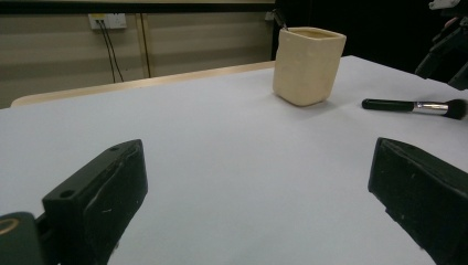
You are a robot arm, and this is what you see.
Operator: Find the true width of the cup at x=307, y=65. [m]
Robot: The cup at x=307, y=65: about 0.097 m.
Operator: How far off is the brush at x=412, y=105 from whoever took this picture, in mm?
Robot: I'd estimate 387 mm.
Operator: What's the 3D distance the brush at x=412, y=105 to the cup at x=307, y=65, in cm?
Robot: Just about 19.4 cm.
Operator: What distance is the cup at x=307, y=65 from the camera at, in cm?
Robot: That's 35.0 cm.
